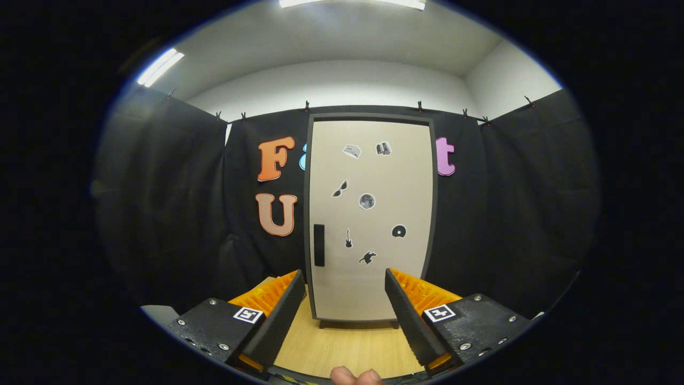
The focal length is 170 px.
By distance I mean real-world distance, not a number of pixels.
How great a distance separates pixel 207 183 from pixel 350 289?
1083 mm

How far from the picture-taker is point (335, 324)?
56.6 cm

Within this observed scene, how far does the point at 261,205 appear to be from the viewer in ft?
3.381

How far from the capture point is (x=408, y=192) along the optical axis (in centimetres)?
43.6

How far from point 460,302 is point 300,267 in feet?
3.652

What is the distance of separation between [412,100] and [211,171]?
1670mm

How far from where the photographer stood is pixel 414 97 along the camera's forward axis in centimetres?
119.2

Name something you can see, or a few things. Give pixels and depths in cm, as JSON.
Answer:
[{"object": "shoe cabinet", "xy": [373, 160], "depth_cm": 44.1}, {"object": "dark vertical handle", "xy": [319, 245], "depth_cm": 45.4}]

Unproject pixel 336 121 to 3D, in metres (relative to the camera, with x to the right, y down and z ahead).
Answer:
(-0.026, -0.251, 0.447)

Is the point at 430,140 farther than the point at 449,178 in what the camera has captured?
No

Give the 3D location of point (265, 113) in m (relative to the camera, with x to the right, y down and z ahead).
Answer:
(-0.643, -0.785, 1.131)

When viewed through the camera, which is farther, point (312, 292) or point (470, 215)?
point (470, 215)

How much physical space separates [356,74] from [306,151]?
1.430 m

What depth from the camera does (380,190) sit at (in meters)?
0.442

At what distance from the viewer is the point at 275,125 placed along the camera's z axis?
3.407 feet

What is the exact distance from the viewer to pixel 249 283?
1.005 metres

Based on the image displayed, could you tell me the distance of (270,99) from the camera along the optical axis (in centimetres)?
126.2

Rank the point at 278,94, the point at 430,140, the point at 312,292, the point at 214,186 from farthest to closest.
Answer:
the point at 278,94 → the point at 214,186 → the point at 312,292 → the point at 430,140
